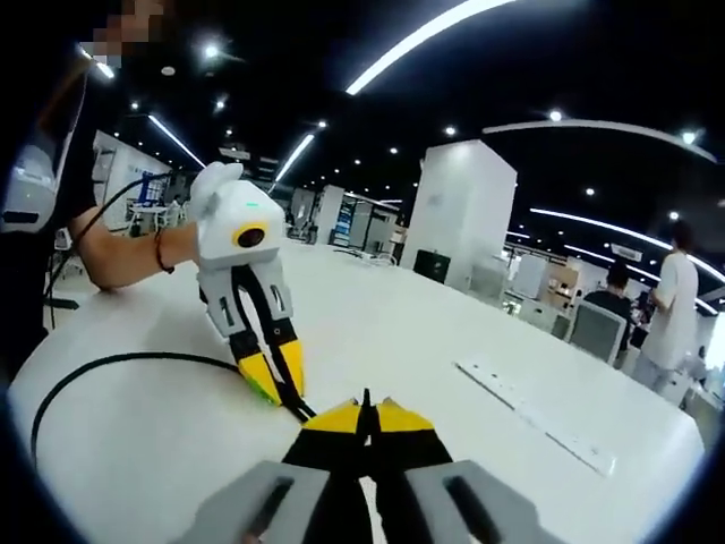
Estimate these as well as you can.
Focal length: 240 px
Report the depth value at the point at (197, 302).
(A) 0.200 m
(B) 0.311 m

(B)

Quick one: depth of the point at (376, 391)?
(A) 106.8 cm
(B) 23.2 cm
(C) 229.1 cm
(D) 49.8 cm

(B)

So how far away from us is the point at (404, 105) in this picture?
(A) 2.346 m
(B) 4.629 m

(A)

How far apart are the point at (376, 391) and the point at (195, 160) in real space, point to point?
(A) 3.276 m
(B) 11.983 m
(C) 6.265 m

(C)

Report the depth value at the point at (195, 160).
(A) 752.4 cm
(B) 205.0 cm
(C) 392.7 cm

(C)

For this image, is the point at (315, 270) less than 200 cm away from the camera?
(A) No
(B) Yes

(B)

